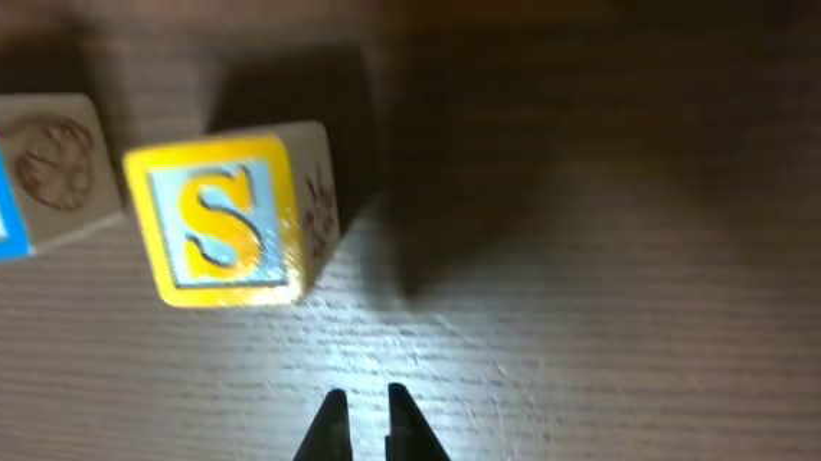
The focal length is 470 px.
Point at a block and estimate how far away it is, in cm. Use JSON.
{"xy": [234, 192], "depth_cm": 7.8}
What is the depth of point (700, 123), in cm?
9.2
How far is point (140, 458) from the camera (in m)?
0.15
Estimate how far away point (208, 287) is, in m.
0.09
